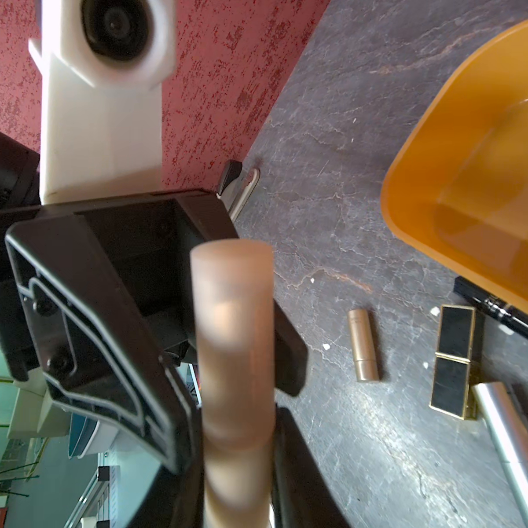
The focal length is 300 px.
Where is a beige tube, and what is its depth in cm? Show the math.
Pixel: (228, 398)
Edge pixels: (200, 384), (274, 383)
Span in pixels = sqrt((274 - 200)^2 + (384 - 383)^2) = 74 px
True span ≈ 1.9 cm
Distance = focal length * true span / span in pixels = 300 * 1.9 / 74 = 7.7 cm
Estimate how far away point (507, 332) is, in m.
0.217
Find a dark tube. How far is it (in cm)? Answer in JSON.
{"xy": [489, 305], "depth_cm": 21.4}
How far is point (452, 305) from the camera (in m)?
0.229
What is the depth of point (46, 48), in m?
0.092
